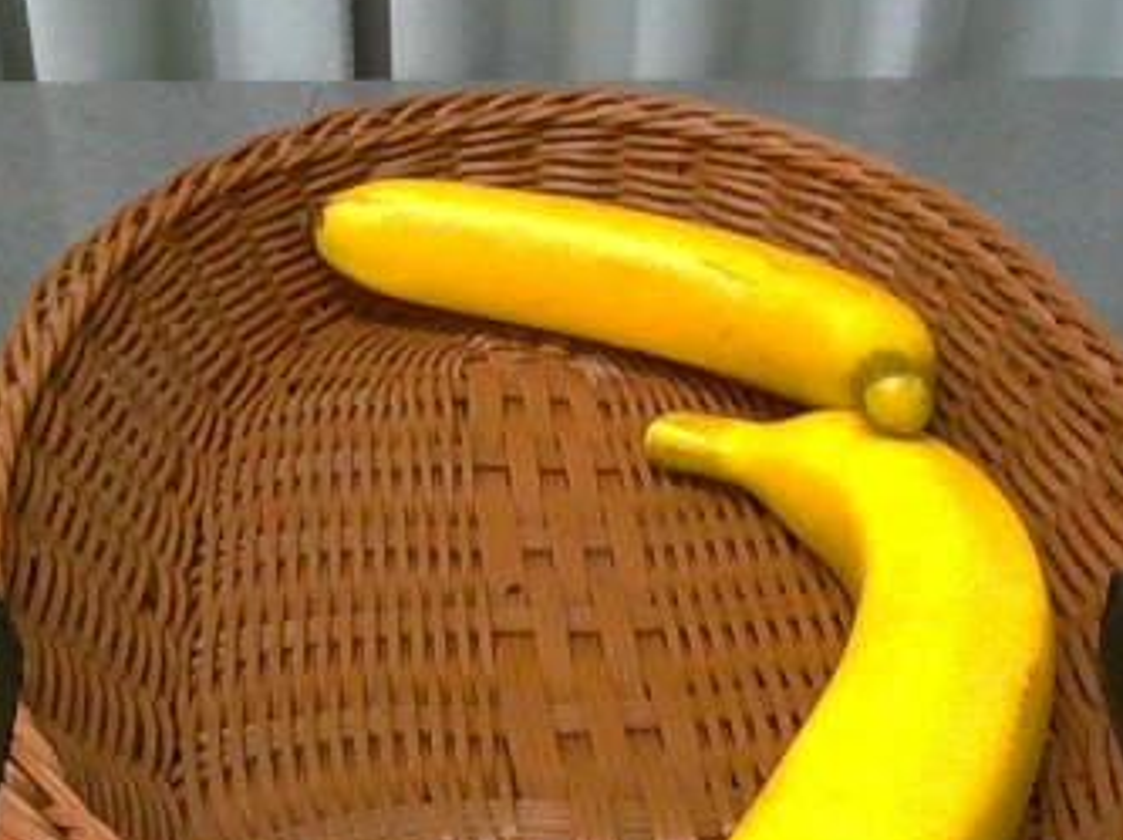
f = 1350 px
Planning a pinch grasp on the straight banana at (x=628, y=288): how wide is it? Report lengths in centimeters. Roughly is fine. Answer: 4
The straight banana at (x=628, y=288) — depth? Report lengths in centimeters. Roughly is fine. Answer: 38
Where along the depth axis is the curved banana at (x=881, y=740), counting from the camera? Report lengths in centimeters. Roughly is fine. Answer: 23
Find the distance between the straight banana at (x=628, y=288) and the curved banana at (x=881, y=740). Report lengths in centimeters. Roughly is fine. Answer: 17
